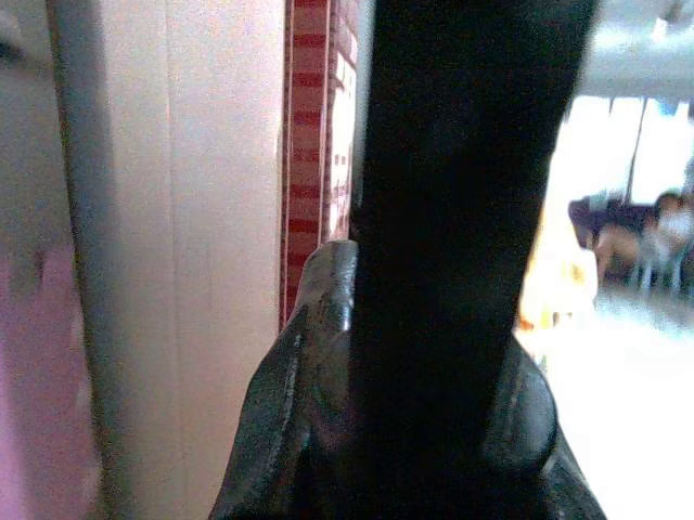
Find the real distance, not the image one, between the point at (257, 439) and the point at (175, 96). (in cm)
71.1 centimetres.
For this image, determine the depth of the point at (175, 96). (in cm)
66.7 centimetres.
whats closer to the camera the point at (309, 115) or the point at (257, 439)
The point at (257, 439).
